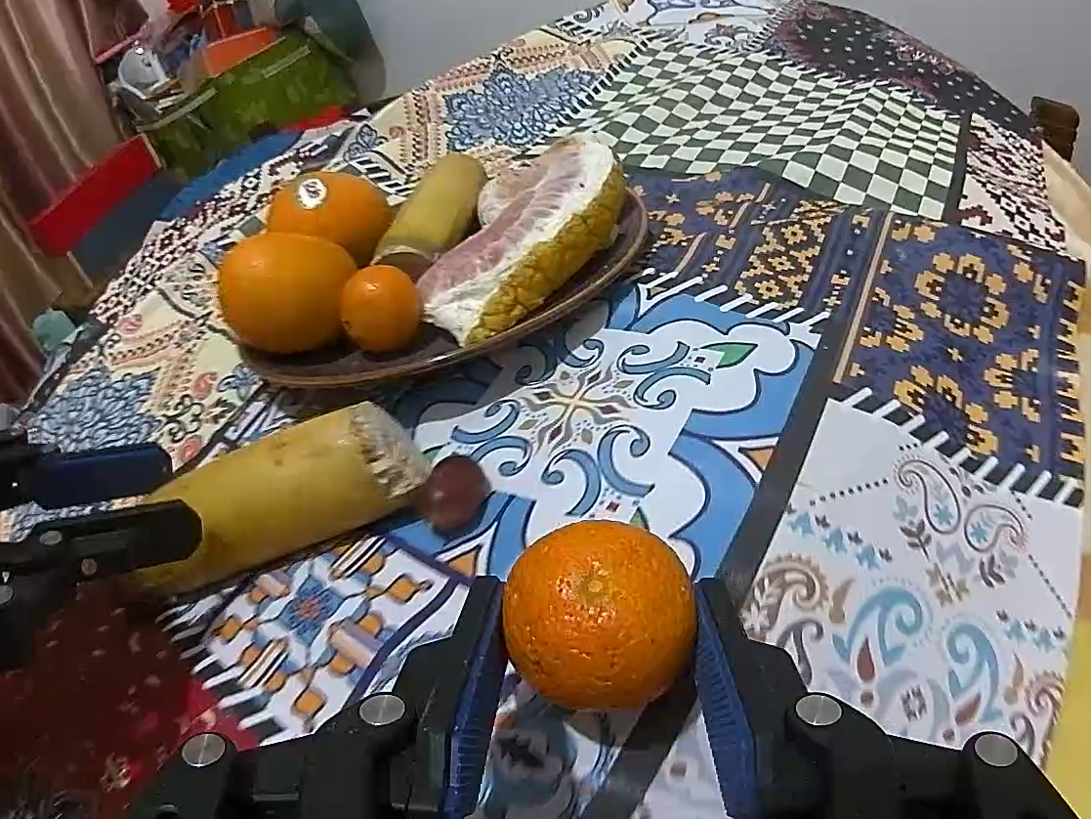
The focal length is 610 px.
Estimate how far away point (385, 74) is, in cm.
144.1
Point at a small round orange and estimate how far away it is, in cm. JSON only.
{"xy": [597, 598], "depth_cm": 9.9}
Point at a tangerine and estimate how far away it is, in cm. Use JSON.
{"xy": [281, 285], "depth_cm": 20.3}
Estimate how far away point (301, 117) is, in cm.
131.7
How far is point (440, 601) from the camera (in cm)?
15.6
